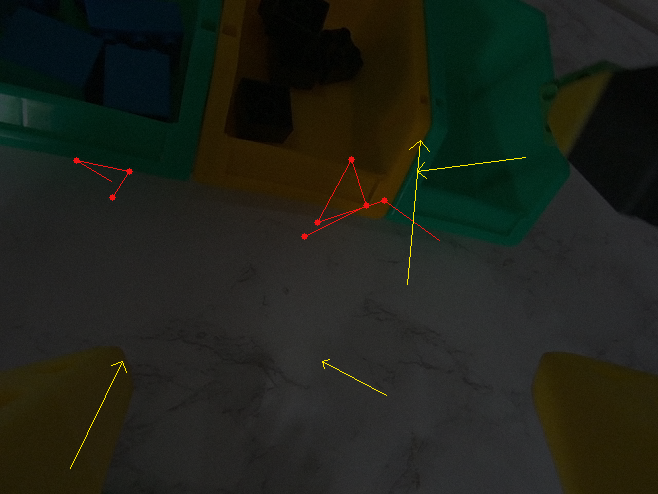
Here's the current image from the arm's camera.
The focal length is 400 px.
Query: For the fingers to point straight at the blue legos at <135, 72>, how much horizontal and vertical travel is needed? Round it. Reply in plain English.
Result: Roughly 11 centimetres left and 5 centimetres up.
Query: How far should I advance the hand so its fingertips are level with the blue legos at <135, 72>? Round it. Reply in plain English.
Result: Roughly 16 centimetres ahead of the tips.
